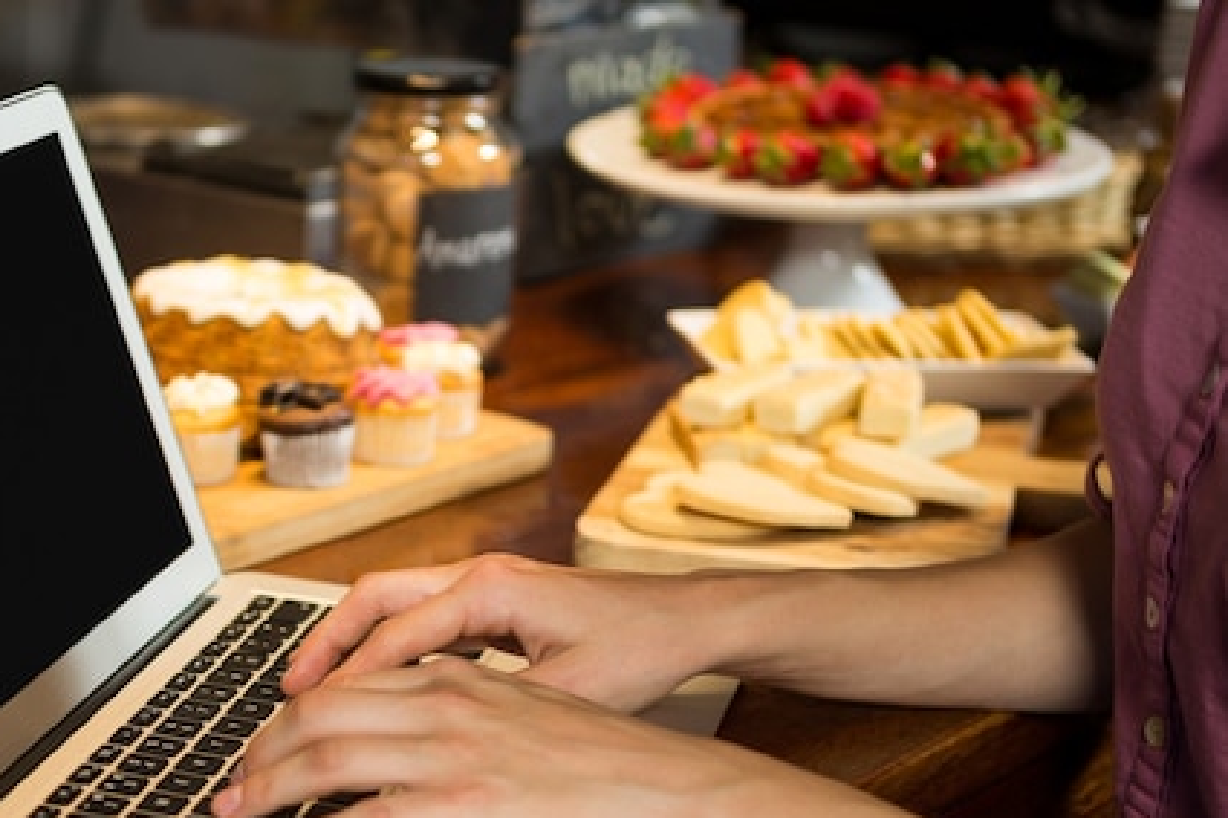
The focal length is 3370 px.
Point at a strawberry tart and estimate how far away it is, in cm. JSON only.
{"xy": [859, 122], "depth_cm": 198.3}
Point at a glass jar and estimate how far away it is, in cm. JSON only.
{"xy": [431, 195], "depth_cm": 177.2}
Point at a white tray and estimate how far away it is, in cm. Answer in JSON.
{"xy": [949, 374], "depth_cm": 170.6}
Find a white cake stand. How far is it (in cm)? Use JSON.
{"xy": [827, 212], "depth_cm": 187.7}
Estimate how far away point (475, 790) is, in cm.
121.7
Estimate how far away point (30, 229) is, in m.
1.346
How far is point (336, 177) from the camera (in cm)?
183.1
